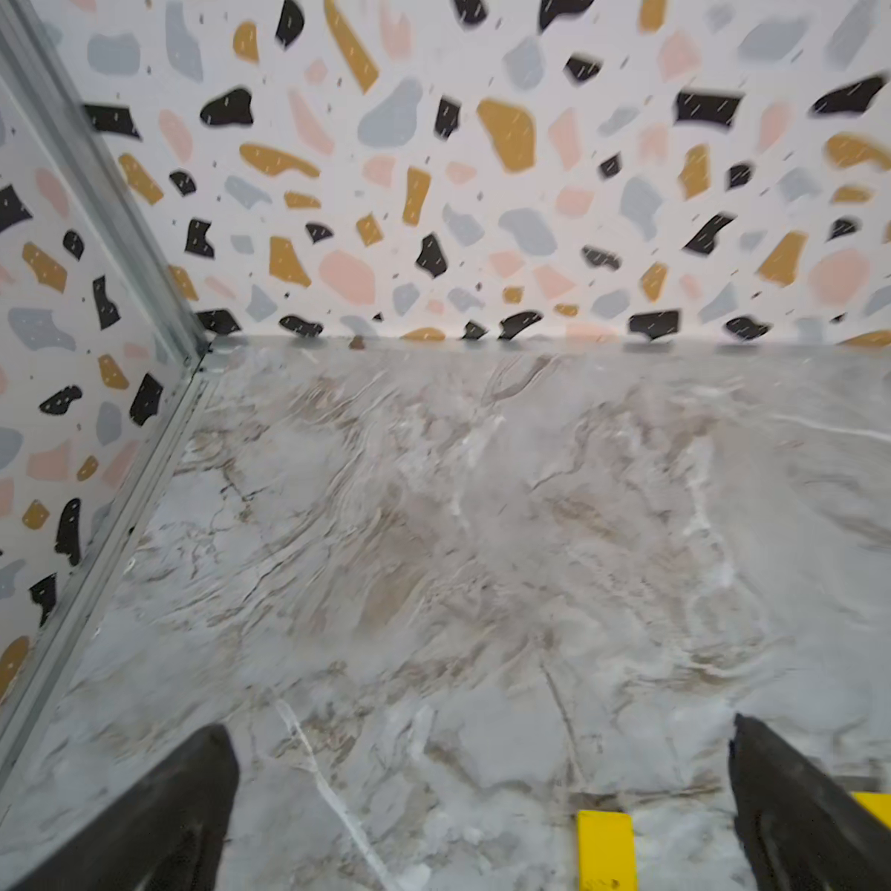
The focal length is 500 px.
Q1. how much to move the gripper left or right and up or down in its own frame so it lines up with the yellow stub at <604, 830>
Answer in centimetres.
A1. right by 7.0 cm, then down by 21.0 cm

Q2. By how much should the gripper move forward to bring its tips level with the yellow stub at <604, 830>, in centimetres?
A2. 10.0 cm

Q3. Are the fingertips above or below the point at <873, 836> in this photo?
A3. above

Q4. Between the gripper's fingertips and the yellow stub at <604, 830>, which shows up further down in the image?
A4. the yellow stub at <604, 830>

